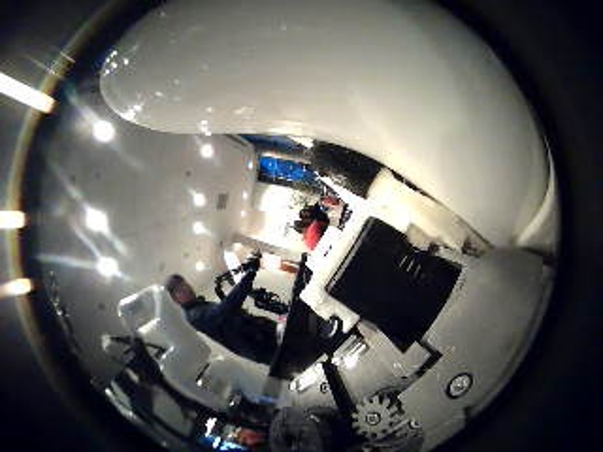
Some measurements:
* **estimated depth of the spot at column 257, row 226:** 635.2 centimetres
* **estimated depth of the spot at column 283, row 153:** 533.4 centimetres
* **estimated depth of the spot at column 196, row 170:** 322.1 centimetres
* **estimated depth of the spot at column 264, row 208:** 636.7 centimetres
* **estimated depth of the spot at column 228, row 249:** 550.9 centimetres
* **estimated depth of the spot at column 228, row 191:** 478.1 centimetres
